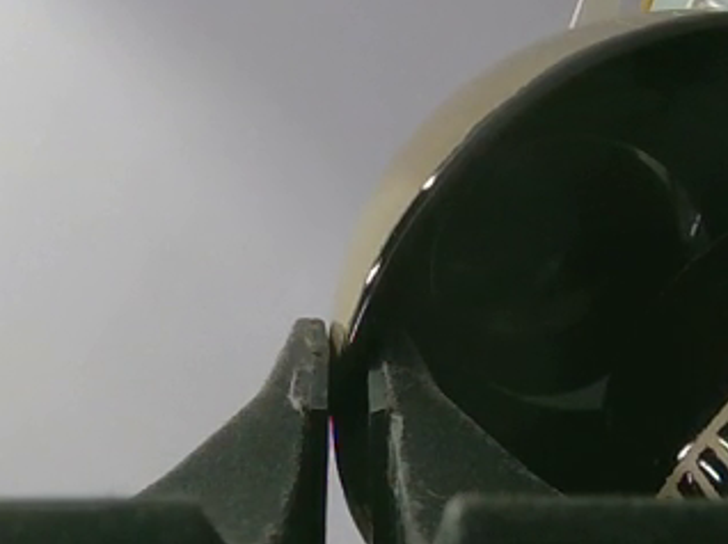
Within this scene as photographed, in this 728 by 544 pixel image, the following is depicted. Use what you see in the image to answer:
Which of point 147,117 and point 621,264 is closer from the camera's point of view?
point 621,264

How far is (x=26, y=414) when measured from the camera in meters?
0.635

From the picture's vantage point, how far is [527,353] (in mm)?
192

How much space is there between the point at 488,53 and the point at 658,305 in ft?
1.309

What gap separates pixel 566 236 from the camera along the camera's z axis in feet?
0.625

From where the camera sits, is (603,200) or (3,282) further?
(3,282)

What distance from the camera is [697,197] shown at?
19.0 centimetres

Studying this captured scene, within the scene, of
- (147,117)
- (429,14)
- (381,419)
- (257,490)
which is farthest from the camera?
(147,117)

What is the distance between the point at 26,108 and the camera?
64.6 cm

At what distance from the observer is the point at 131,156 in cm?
62.4

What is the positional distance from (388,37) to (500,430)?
0.439 meters

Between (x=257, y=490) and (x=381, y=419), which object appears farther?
(x=381, y=419)

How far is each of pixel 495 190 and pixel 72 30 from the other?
540mm

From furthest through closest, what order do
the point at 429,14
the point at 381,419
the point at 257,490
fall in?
1. the point at 429,14
2. the point at 381,419
3. the point at 257,490

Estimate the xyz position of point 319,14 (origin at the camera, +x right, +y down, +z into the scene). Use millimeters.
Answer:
(-30, -171, 593)

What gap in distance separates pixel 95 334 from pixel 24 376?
0.209ft

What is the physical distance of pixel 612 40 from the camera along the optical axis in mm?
131

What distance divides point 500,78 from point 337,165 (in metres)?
0.448

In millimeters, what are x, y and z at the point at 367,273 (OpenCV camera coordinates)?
(0, 0, 131)

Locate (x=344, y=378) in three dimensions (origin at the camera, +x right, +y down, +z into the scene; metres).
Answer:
(-0.003, 0.015, 0.130)

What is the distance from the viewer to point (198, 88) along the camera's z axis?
61.3 centimetres

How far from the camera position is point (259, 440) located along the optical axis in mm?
94

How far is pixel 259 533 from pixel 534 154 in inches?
5.04
